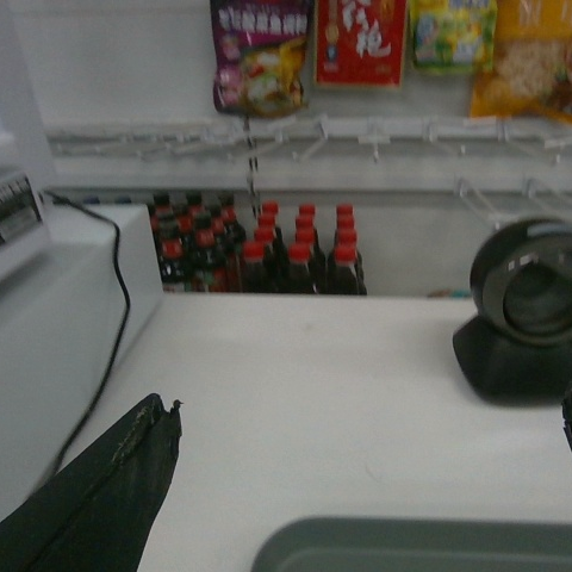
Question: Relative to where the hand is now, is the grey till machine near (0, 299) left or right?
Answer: Left

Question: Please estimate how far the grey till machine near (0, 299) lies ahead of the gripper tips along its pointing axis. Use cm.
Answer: 18.9 centimetres

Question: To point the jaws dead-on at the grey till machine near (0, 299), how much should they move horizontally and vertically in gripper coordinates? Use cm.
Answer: Left: 20.9 centimetres; down: 9.0 centimetres

